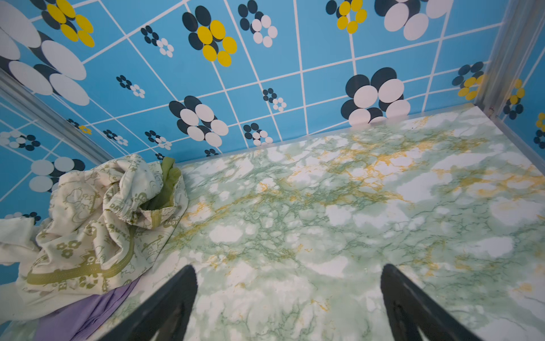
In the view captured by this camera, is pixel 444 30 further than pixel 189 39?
No

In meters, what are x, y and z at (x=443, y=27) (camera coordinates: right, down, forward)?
(0.293, -0.244, 0.357)

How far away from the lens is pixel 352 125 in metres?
0.53

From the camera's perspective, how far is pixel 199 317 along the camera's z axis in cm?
32.0

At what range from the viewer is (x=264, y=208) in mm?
418

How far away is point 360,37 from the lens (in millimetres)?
386

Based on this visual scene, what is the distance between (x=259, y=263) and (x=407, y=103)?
1.565 feet

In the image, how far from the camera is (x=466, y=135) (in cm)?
36.8

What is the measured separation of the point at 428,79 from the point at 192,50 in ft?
1.77

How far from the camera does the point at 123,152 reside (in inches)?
28.54

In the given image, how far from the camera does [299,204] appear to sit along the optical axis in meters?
0.40

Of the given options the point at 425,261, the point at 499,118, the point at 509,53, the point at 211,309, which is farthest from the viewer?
the point at 499,118

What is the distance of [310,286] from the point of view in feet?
0.97

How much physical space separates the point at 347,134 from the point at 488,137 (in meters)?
0.26

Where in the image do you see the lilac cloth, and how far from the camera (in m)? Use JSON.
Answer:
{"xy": [88, 313], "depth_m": 0.364}

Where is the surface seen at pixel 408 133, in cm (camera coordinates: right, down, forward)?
(26.7, -6.6, 42.1)

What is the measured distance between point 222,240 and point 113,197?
8.42 inches

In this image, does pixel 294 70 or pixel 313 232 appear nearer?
pixel 313 232
